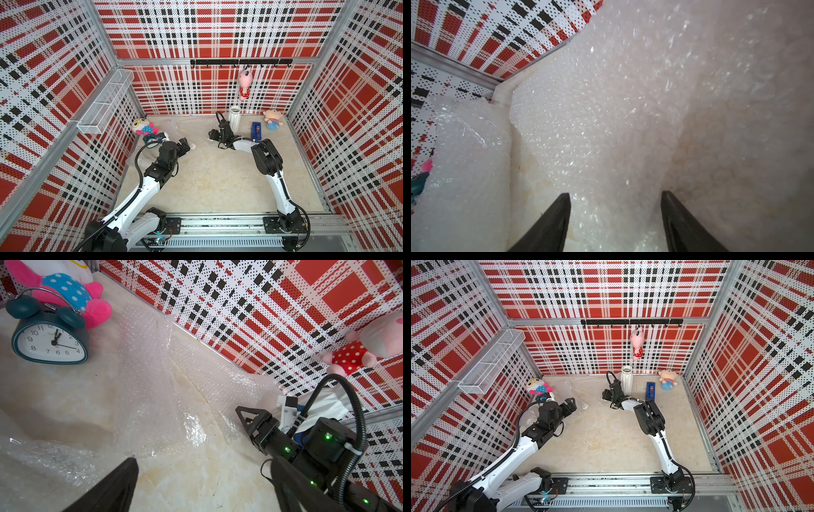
Question: How do I get my jaws over to the teal twin-bell alarm clock at 49,342? Need all three directions.
Answer: left 24.3 cm, then up 4.2 cm, then forward 16.6 cm

